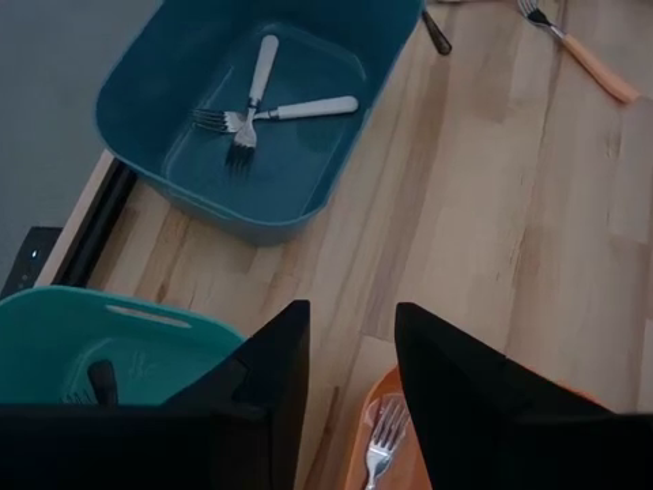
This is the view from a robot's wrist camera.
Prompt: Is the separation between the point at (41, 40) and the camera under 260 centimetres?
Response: Yep.

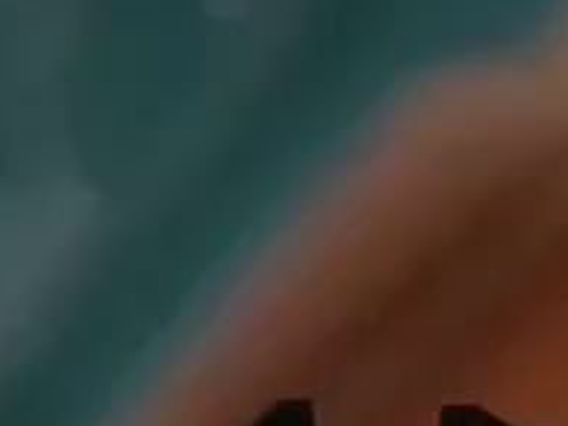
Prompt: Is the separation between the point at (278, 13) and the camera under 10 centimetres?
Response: Nope.

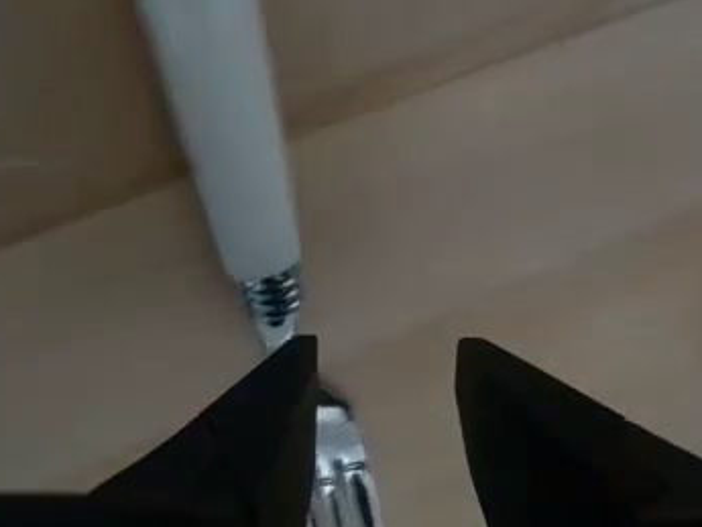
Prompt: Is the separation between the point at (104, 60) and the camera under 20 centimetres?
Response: Yep.

